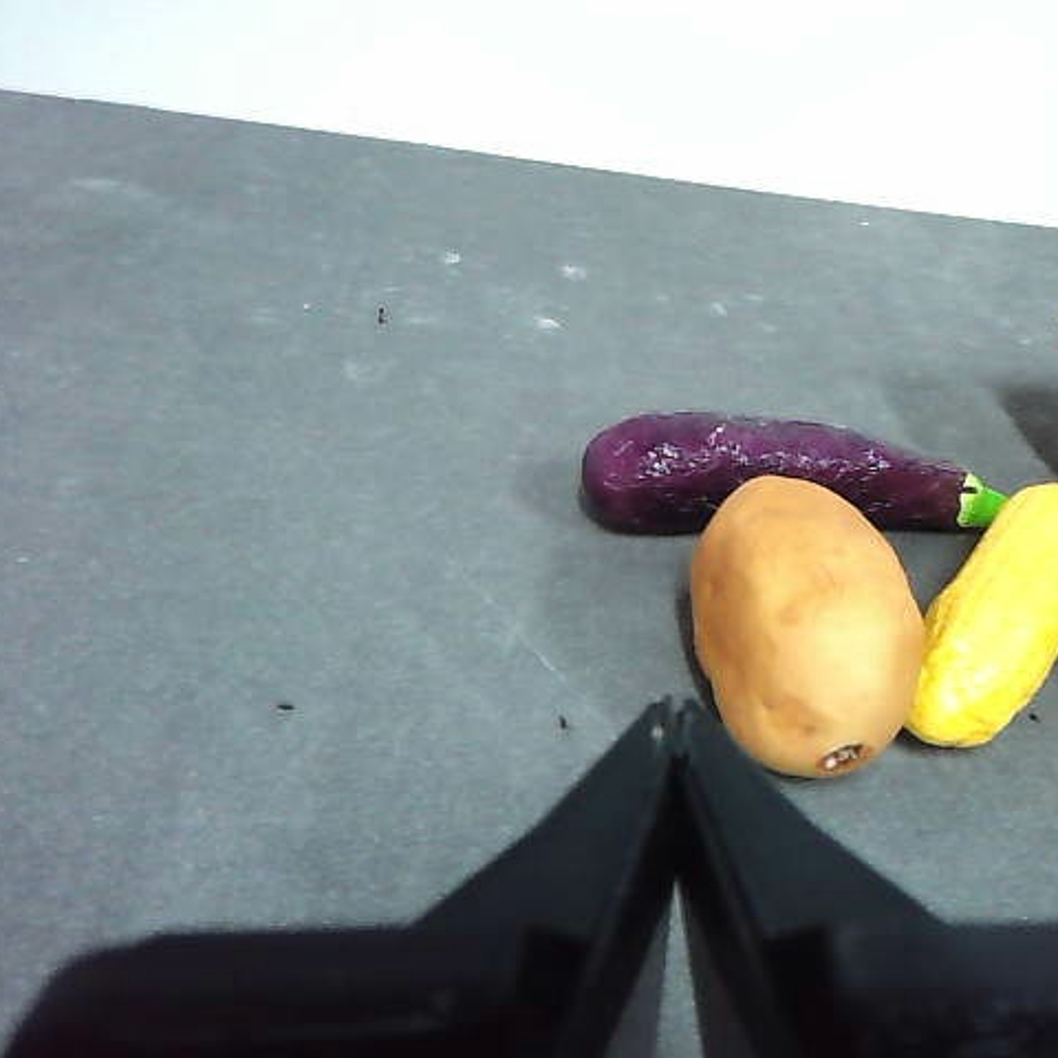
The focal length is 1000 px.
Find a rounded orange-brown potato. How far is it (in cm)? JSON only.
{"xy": [805, 618], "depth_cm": 24.7}
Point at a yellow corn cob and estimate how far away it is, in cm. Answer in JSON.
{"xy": [1037, 571], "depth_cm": 30.6}
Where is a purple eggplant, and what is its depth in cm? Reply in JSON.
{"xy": [660, 472], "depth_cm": 33.3}
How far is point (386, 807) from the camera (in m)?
0.24
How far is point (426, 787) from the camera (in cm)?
24.9
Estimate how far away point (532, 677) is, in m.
0.29
